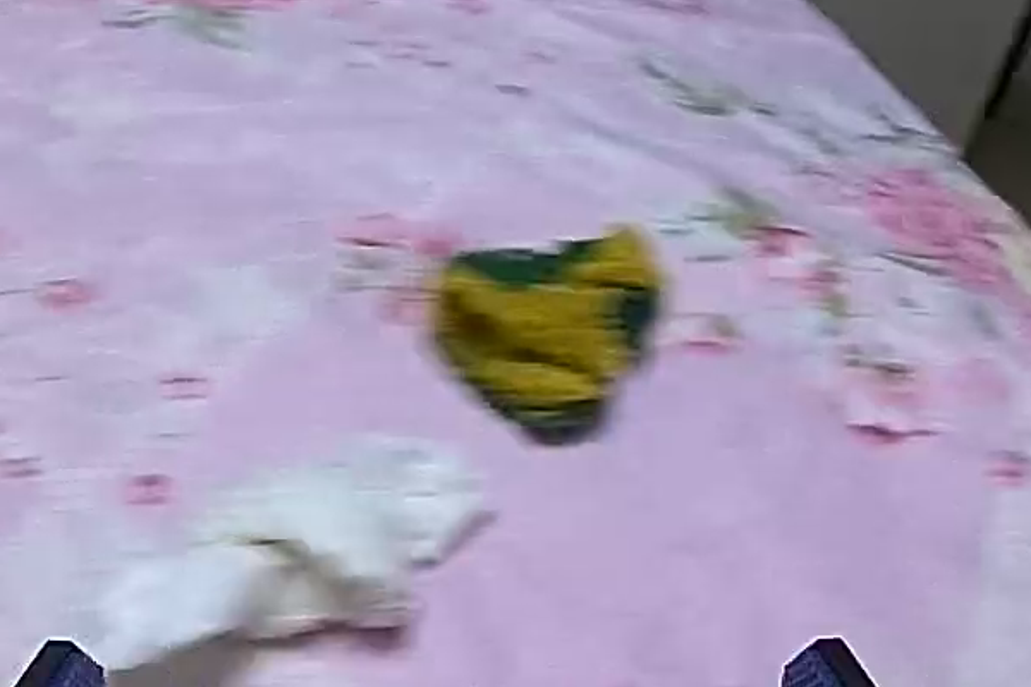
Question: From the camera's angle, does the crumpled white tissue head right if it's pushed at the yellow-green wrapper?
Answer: Yes

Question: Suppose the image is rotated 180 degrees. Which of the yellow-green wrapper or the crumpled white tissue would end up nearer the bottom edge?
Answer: The yellow-green wrapper

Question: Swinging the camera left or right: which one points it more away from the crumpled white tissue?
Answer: Right

